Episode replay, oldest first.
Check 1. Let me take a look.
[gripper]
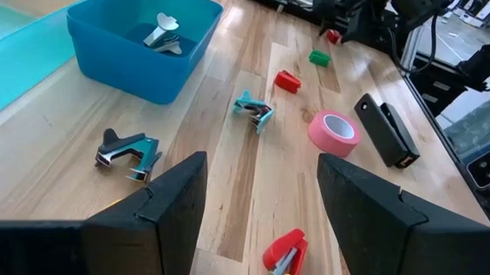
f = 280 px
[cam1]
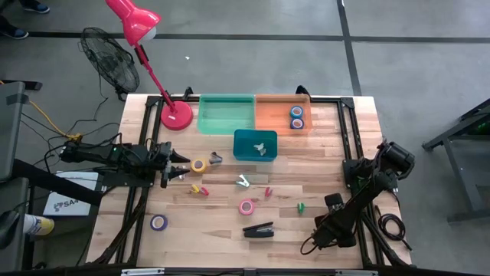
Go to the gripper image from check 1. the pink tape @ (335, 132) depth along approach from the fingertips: 23.6 cm.
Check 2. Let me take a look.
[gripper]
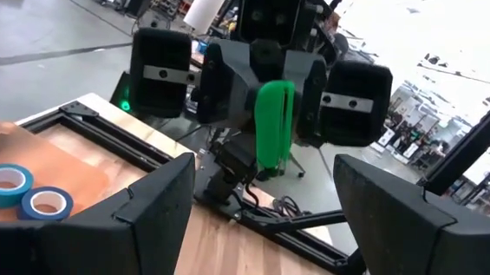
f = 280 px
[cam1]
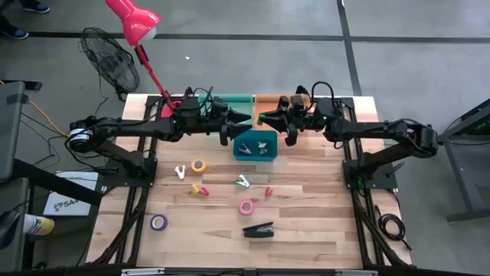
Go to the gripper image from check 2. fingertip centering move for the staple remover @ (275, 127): Right by 0.6 cm / up by 1.0 cm.
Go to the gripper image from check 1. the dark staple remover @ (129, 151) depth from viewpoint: 23.7 cm.
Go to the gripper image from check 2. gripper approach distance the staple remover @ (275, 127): 1.9 cm.
